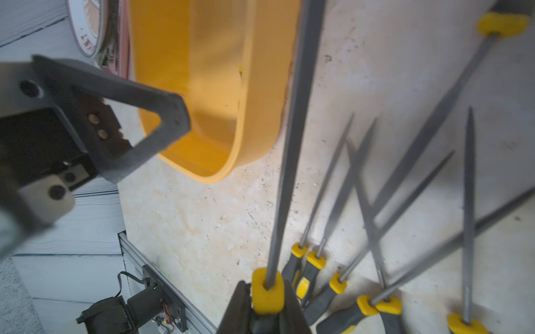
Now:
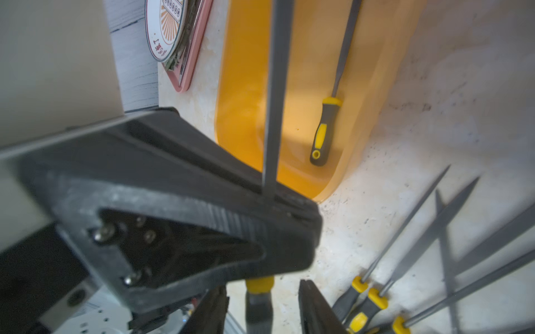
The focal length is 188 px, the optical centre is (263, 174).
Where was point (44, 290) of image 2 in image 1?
moved
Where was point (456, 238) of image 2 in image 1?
[369, 184]
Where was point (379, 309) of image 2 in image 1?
[318, 269]
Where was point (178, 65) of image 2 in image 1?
[112, 60]
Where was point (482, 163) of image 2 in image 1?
[378, 104]
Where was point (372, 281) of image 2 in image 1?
[311, 245]
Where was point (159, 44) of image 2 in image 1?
[87, 40]
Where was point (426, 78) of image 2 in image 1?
[323, 29]
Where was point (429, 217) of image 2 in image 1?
[345, 168]
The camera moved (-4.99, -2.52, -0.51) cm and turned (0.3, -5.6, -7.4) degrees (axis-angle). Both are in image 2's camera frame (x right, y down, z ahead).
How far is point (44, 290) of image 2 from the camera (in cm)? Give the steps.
Same point in image 1: it moved, so can't triangulate
Depth by eye: about 6.1 cm
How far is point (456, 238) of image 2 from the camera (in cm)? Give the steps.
Same point in image 1: (369, 184)
Lens distortion: small
With the camera's turn undone = (369, 184) rotated by (-0.3, 5.6, 7.4) degrees = (392, 201)
Disparity in x = 392 - 456 = -64 px
Pixels from centre = 392 - 263 = 129 px
Depth = (focal length * move right - pixels from centre * move ahead) / disparity = (188 * (-4.99) - 129 * (-0.51)) / (-64) = (-938.12 - (-65.79)) / (-64) = -872.33 / (-64) = 13.6 cm
